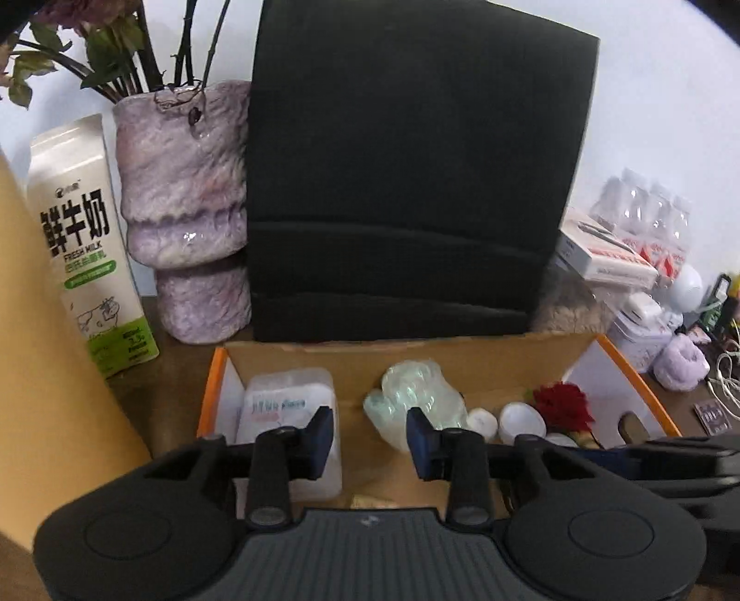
**Question:** what depth is the spot at pixel (577,297) at
(in centimetres) A rough figure will do. Just the number.
**Answer:** 29

**Question:** Judging from the image, how far is the spot at pixel (560,482) from the spot at pixel (208,131) in centimetres? A rough figure will do. Just the number.
**Answer:** 27

**Question:** Let me know the depth of the spot at pixel (311,405). (in centimetres) A rough figure will do. Just the number.
**Answer:** 21

**Question:** How far away from the viewer does the spot at pixel (372,130) sit in centimetres? A rough figure will do. Just the number.
**Answer:** 21

**Question:** Which object has the greater depth, the spot at pixel (379,211) or the spot at pixel (560,482)?
**Answer:** spot at pixel (379,211)

**Question:** Please give distance of the spot at pixel (372,130) from the spot at pixel (311,405). (in centimetres) A rough figure will do. Just the number.
**Answer:** 19

**Question:** Please verify whether the lens is less than 40 centimetres from the spot at pixel (232,379). Yes or no?
**Answer:** Yes.

**Question:** How far are the spot at pixel (232,379) and the spot at pixel (577,297) from each other in centimetres? A rough figure will do. Just the number.
**Answer:** 31

